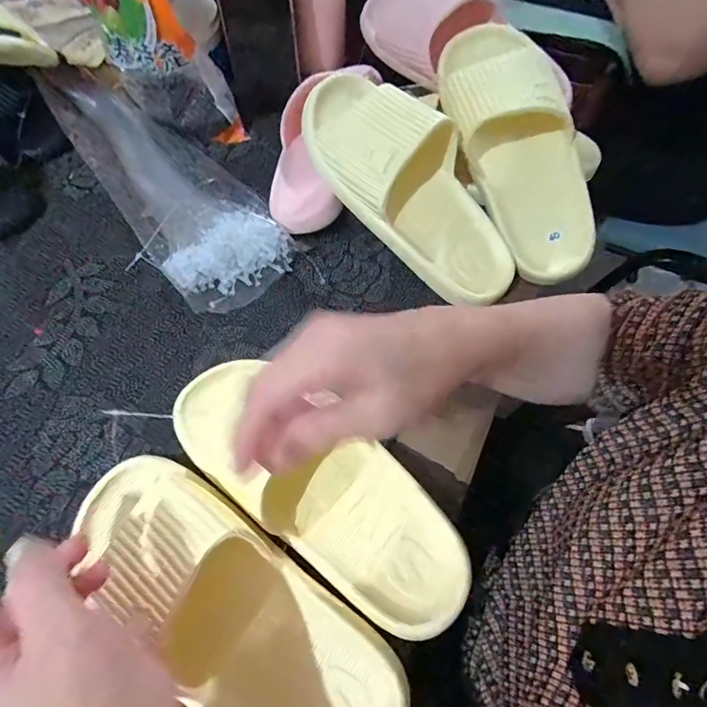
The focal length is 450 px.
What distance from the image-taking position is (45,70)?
0.532 metres

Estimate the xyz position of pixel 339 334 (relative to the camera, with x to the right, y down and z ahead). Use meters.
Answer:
(-0.006, -0.009, 0.202)

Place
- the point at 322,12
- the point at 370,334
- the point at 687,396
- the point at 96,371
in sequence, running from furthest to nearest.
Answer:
the point at 322,12, the point at 96,371, the point at 687,396, the point at 370,334

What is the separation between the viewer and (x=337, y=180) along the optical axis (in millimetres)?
416

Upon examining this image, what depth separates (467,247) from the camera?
0.424 metres

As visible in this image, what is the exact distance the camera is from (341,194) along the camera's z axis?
42.2 cm

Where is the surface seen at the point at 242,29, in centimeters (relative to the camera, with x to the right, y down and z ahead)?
(-12.5, -36.6, 50.2)

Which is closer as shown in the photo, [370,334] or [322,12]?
[370,334]

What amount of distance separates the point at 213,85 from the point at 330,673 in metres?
0.568

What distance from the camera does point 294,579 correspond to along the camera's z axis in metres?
0.298

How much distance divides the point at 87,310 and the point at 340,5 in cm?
46.4

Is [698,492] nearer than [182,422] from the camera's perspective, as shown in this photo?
Yes

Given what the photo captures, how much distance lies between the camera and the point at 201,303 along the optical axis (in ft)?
1.391

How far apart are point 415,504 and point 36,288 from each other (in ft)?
1.351

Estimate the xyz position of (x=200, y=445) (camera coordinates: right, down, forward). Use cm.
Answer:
(-11.8, 7.1, 35.7)

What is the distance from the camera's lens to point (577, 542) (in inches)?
11.13

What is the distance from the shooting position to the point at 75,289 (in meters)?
0.445

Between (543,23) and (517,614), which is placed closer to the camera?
(517,614)

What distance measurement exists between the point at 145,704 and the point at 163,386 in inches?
9.41

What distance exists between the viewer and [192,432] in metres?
0.360

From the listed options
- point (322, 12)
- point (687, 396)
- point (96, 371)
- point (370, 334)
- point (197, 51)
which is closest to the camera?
point (370, 334)

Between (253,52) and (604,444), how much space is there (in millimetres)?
545

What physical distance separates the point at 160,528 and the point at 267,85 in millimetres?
503
